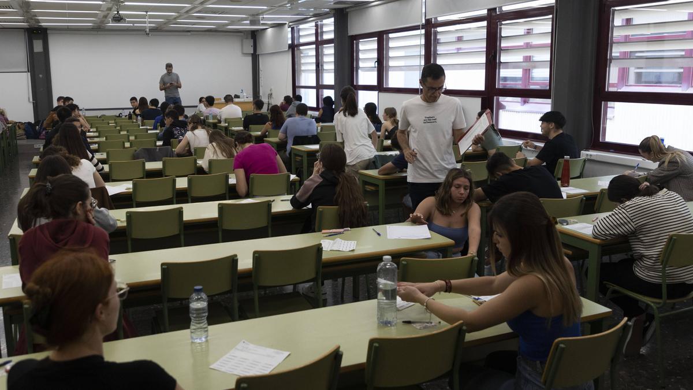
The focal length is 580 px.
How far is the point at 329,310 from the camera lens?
257 cm

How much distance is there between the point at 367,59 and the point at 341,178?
379 inches

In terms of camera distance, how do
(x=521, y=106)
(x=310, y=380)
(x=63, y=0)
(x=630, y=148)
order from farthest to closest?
(x=63, y=0) → (x=521, y=106) → (x=630, y=148) → (x=310, y=380)

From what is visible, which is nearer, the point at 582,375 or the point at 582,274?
the point at 582,375

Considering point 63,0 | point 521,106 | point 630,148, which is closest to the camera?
point 630,148

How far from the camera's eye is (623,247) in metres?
3.95

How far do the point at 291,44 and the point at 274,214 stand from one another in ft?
43.6

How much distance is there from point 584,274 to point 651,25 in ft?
13.9

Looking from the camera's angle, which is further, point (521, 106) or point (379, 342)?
point (521, 106)

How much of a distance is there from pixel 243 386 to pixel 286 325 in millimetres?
611

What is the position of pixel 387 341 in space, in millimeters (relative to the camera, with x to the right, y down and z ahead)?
(145, 512, 2033)

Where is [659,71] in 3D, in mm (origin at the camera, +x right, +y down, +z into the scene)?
(3720, -1470, 6906)

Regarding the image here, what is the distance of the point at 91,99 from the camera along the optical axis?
62.3 feet

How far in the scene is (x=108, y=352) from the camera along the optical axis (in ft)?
7.00

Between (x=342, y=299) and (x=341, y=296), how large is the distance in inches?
1.9

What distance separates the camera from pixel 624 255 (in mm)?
5523

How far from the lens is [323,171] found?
4.29 metres

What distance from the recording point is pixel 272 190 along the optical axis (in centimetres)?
564

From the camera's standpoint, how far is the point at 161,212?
13.5ft

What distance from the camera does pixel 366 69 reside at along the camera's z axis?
529 inches

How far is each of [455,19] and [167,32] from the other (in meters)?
12.3

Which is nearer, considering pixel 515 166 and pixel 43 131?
pixel 515 166

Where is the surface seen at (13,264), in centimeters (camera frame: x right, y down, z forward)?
(-206, 43, 359)
